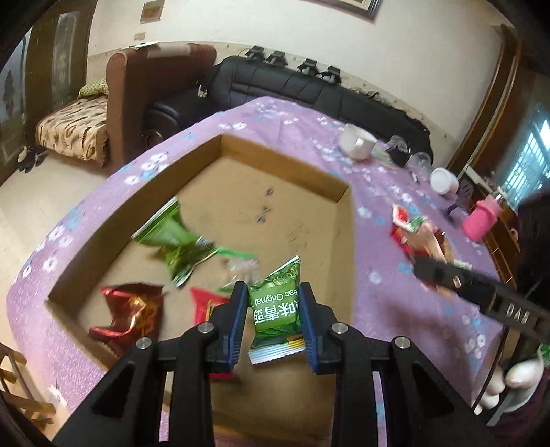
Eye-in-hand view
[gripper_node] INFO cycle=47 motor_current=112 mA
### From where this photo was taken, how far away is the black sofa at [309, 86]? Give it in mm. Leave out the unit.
1198

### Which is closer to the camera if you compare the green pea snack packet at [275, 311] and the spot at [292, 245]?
green pea snack packet at [275, 311]

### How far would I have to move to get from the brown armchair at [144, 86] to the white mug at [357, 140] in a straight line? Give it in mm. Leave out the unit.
1198

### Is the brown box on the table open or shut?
The box is open at the top.

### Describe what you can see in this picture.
A black gripper holds a green packet over a shallow brown box with a few other packets in it, on a table with a purple floral cloth, with cups on the table and sofas behind it.

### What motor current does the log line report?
112 mA

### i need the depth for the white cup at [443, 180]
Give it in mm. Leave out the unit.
488

